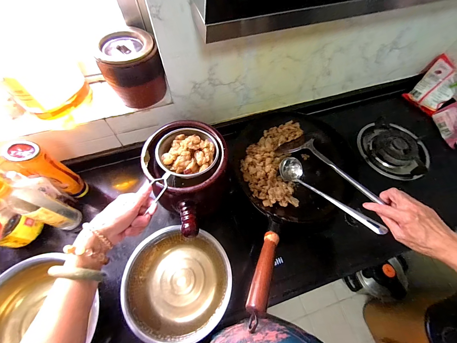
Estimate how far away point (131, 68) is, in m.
0.486
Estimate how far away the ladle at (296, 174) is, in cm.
54.8
